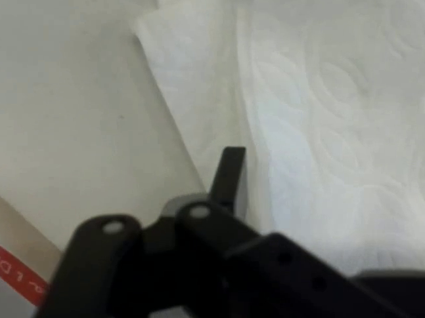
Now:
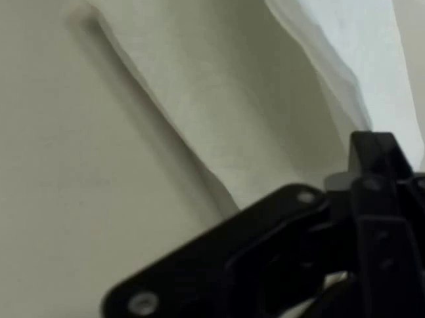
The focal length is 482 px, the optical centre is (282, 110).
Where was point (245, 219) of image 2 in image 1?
on the gripper
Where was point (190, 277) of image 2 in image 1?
on the gripper
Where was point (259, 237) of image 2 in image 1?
on the gripper
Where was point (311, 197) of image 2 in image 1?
on the gripper
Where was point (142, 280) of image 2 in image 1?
on the gripper
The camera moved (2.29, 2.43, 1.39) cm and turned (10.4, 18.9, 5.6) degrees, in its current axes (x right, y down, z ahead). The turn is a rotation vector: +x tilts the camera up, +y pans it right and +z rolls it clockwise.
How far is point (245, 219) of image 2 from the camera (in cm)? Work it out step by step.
Same point in image 1: it moves with the camera, so can't triangulate
Estimated depth ≈ 11.1 cm
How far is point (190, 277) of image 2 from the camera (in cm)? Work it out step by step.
Same point in image 1: it moves with the camera, so can't triangulate
Estimated depth ≈ 9.2 cm
